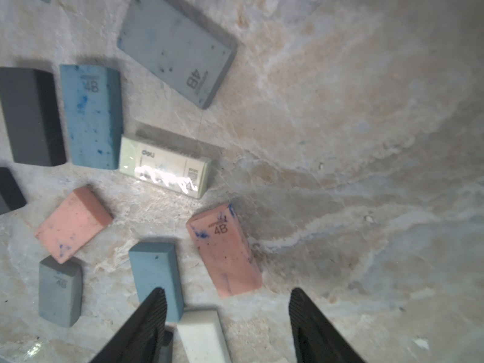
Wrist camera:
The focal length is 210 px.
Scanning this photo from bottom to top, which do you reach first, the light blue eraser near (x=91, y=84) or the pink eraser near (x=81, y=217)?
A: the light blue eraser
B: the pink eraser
B: the pink eraser

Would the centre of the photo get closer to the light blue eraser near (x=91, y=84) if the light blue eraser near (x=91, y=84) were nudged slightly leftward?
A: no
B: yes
A: no

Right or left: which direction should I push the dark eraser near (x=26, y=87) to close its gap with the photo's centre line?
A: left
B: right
B: right

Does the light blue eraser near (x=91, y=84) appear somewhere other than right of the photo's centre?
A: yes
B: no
A: yes

